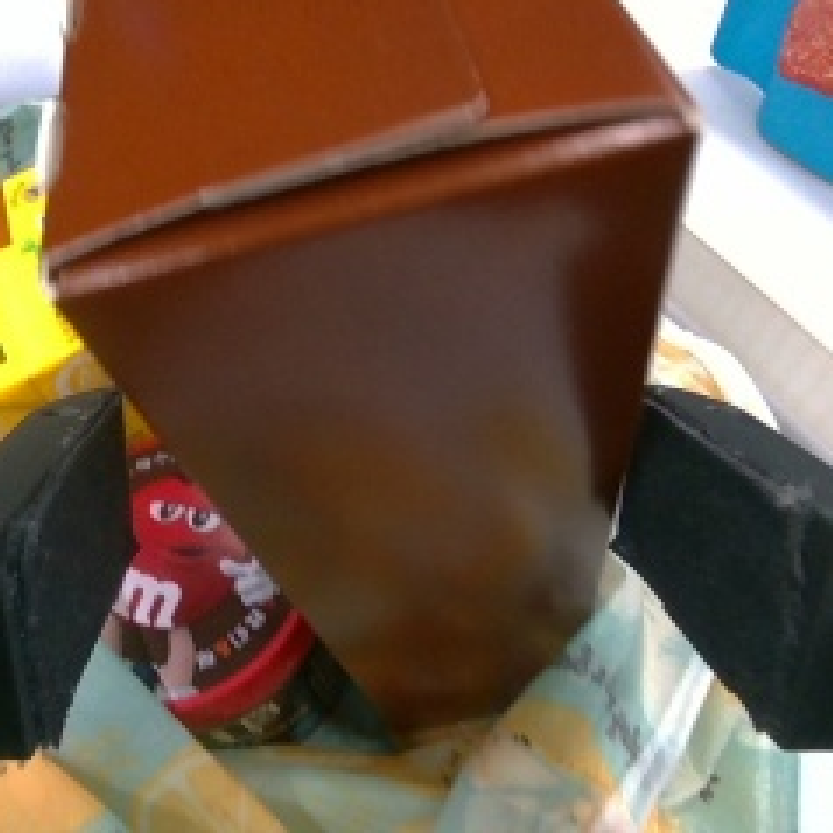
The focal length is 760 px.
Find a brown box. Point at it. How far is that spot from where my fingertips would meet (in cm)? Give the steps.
Where the fingertips would meet: at (394, 457), depth ≈ 11.2 cm
Brown box: at (365, 197), depth ≈ 6.0 cm
Forward = object depth - fingertip depth = 6.0 - 11.2 = -5.2 cm
Right of the fingertips ≈ -0.6 cm
Down from the fingertips ≈ -2.4 cm
Distance = √(forward² + right² + down²) = √((-5.2)² + (-0.6)² + (-2.4)²) = 5.8 cm
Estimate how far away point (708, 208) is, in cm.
29.3
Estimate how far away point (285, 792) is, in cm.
16.1
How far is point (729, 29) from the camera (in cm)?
31.8
